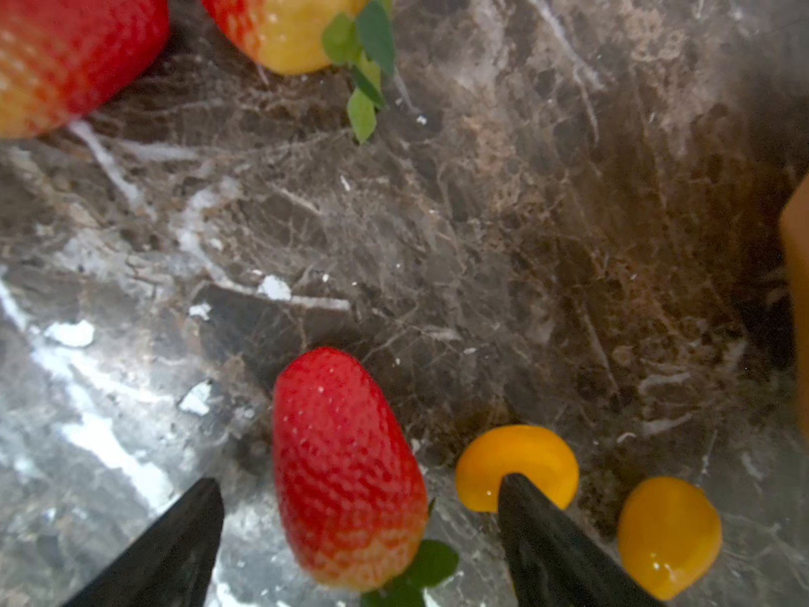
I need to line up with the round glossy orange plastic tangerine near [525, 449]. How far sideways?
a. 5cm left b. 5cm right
b
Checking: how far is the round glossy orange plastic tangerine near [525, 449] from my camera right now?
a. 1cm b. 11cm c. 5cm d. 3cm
b
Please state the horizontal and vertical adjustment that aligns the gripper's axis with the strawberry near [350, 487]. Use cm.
0cm left, 1cm up.
